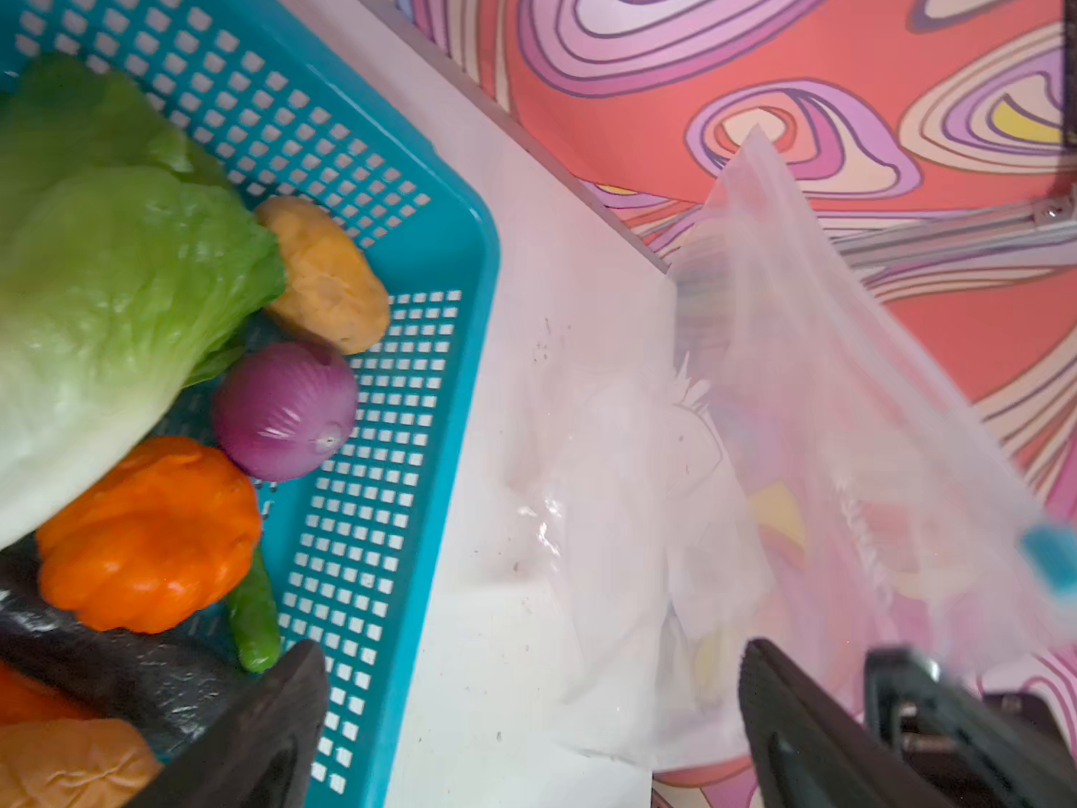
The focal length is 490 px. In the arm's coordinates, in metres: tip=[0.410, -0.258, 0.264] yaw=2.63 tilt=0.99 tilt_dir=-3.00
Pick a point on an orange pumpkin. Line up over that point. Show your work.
Orange pumpkin: pixel (149, 544)
Where the gripper would land: (200, 542)
Gap right in the image ≈ -0.018 m
Gap up in the image ≈ 0.002 m
Image right, in the arm's axes = (cos(yaw), sin(yaw)) = (cos(2.63), sin(2.63)) = (-0.872, 0.490)
Image up, in the arm's axes = (-sin(yaw), cos(yaw)) = (-0.490, -0.872)
Move = gap right * image right + gap up * image up = -0.018 * (-0.872, 0.490) + 0.002 * (-0.490, -0.872) = (0.015, -0.011) m
Goal = tip + move = (0.410, -0.258) + (0.015, -0.011) = (0.425, -0.269) m
Distance to move = sqrt(0.015^2 + (-0.011)^2) = 0.019 m
Lined up before the move (within 0.02 m)? 0.019 < 0.02, so yes
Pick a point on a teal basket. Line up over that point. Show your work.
Teal basket: pixel (231, 66)
Where the gripper would land: (200, 542)
Gap right in the image ≈ 0.000 m
Gap up in the image ≈ 0.196 m
Image right, in the arm's axes = (cos(yaw), sin(yaw)) = (cos(2.63), sin(2.63)) = (-0.872, 0.490)
Image up, in the arm's axes = (-sin(yaw), cos(yaw)) = (-0.490, -0.872)
Move = gap right * image right + gap up * image up = 0.000 * (-0.872, 0.490) + 0.196 * (-0.490, -0.872) = (-0.096, -0.171) m
Goal = tip + move = (0.410, -0.258) + (-0.096, -0.171) = (0.314, -0.429) m
Distance to move = sqrt((-0.096)^2 + (-0.171)^2) = 0.196 m
Lined up before the move (within 0.02 m)? 0.196 >= 0.02, so no
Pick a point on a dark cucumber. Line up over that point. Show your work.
Dark cucumber: pixel (250, 602)
Where the gripper would land: (200, 542)
Gap right in the image ≈ 0.039 m
Gap up in the image ≈ -0.042 m
Image right, in the arm's axes = (cos(yaw), sin(yaw)) = (cos(2.63), sin(2.63)) = (-0.872, 0.490)
Image up, in the arm's axes = (-sin(yaw), cos(yaw)) = (-0.490, -0.872)
Move = gap right * image right + gap up * image up = 0.039 * (-0.872, 0.490) + (-0.042) * (-0.490, -0.872) = (-0.013, 0.056) m
Goal = tip + move = (0.410, -0.258) + (-0.013, 0.056) = (0.397, -0.202) m
Distance to move = sqrt((-0.013)^2 + 0.056^2) = 0.057 m
Lined up before the move (within 0.02 m)? 0.057 >= 0.02, so no
